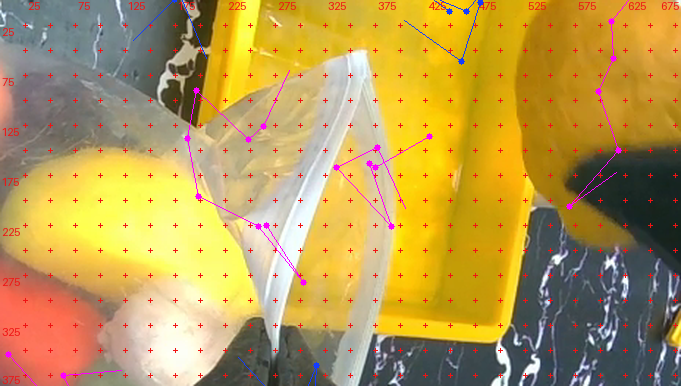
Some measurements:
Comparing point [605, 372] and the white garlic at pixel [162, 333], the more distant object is point [605, 372].
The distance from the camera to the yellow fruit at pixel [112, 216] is 221 millimetres.
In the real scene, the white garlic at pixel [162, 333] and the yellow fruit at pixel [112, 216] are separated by 47 millimetres, point to point.
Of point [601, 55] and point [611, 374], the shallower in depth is point [601, 55].
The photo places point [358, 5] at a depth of 441 millimetres.
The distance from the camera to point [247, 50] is 325 millimetres.
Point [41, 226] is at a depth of 220 millimetres.
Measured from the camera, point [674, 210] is 202 millimetres away.
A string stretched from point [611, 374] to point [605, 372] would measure 13 millimetres.
